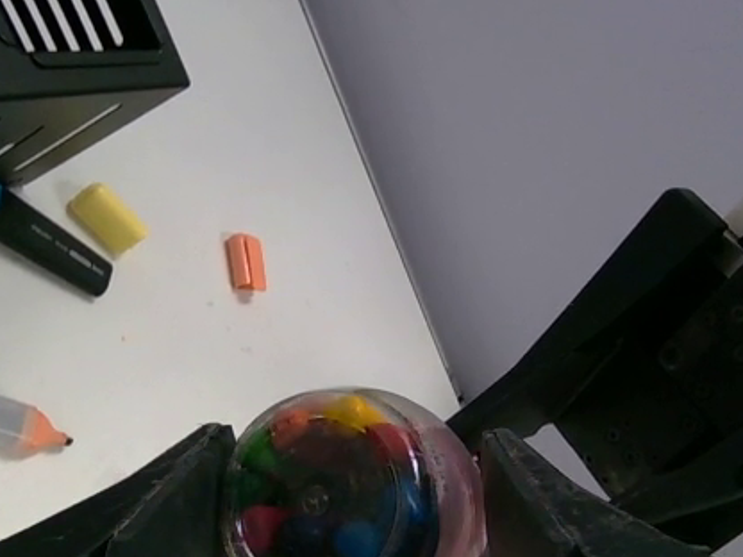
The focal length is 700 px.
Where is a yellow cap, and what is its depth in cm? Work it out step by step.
Location: (104, 215)
Endpoints: (92, 235), (124, 203)
Size in pixels = √((124 − 92)² + (235 − 203)²) = 45 px
Actual size ≈ 2.6 cm
Distance = focal length × actual size ÷ size in pixels = 700 × 2.6 ÷ 45 = 40.4 cm
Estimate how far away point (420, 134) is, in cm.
75.0
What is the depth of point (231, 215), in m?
0.522
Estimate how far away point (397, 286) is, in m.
0.731
